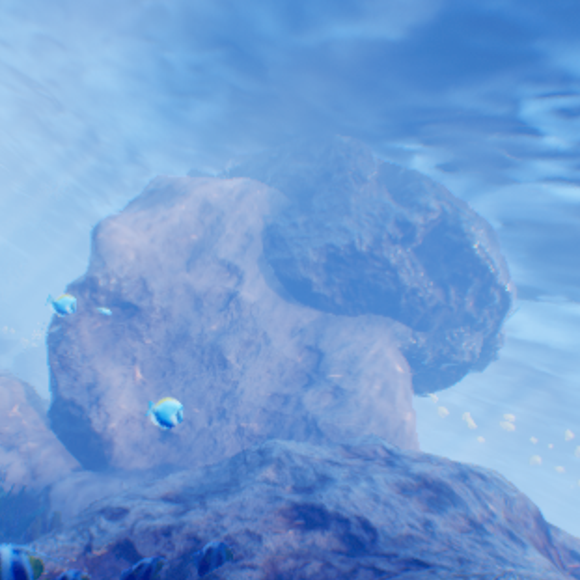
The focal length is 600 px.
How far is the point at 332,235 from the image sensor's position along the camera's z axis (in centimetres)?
1498

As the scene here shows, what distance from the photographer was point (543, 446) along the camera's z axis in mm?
37130

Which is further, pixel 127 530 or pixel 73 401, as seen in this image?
pixel 73 401

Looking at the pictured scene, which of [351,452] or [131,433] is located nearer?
[351,452]

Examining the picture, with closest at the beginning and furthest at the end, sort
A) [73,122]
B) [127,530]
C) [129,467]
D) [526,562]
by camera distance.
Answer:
[526,562] → [127,530] → [129,467] → [73,122]

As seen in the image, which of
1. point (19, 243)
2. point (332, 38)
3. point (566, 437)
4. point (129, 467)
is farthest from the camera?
point (19, 243)

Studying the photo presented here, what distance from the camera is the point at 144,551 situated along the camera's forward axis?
262 inches

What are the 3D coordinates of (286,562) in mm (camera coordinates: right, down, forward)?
(-45, 3037, 6277)

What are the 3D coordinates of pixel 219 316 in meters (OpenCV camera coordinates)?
(-1.69, 0.68, 13.86)

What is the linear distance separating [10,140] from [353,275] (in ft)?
73.2

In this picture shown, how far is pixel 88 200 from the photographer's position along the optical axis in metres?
33.0

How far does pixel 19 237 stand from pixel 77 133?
1322 inches

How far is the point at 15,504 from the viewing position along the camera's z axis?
9972 mm

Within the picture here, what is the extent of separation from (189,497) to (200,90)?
41.7 ft

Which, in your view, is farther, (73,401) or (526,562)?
(73,401)

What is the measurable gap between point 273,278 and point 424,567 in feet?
32.7

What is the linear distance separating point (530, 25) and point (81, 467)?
37.4 ft

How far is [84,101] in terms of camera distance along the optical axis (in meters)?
21.9

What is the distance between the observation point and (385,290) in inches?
597

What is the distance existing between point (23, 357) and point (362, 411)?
29.4 m

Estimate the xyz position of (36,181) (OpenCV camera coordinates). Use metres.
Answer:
(-14.63, -6.00, 34.36)

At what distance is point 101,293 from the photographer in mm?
12415

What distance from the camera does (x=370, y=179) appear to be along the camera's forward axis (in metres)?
16.1
